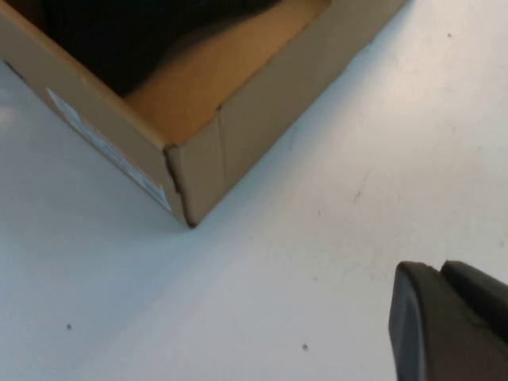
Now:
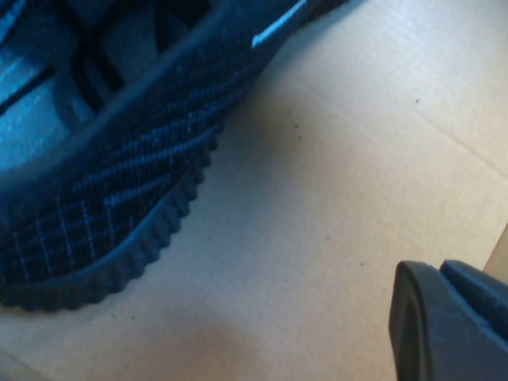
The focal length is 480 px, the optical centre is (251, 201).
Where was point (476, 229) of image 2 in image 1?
[329, 142]
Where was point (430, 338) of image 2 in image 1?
on the gripper
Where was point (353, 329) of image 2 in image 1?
[256, 178]
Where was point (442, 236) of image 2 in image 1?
[310, 144]
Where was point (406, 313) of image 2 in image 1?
on the gripper
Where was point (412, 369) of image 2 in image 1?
on the gripper
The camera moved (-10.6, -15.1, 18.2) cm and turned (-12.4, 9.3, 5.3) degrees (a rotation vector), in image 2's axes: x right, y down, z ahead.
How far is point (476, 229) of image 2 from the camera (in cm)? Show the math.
Same point in image 1: (329, 142)
Lens distortion: small
Without the rotation = (329, 142) rotated by (12.4, -9.3, -5.3) degrees = (241, 30)
Shift in x = 241 - 476 = -235 px
Pixels from centre = 241 - 251 = -10 px
Depth = (focal length · move right - pixels from centre · move ahead) / shift = (480 · (-10.6) - (-10) · 18.2) / (-235) = (-5088 - (-182)) / (-235) = -4906 / (-235) = 20.9 cm
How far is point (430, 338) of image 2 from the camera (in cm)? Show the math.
Same point in image 1: it moves with the camera, so can't triangulate
Depth by eye ≈ 7.6 cm
